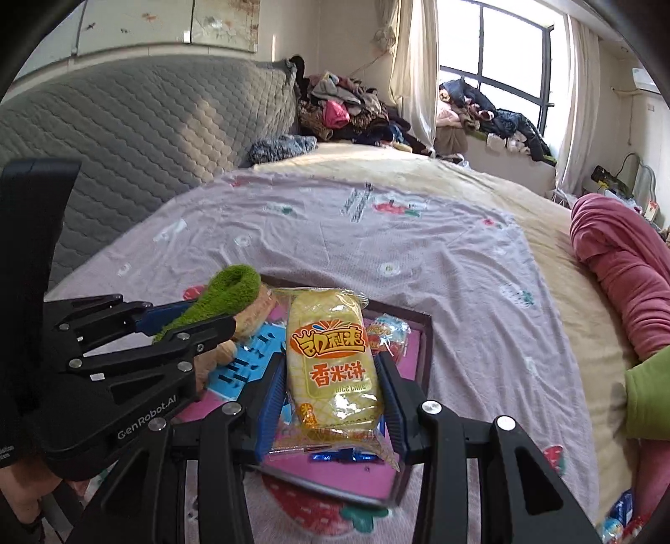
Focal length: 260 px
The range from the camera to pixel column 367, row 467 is 19.7 centimeters.
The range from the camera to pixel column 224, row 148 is 87.6 centimeters.
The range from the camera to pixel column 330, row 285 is 37.1 centimeters.
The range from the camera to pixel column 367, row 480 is 18.8 centimeters.
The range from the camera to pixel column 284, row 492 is 17.9 centimeters.
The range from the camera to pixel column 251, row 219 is 52.3 centimeters.
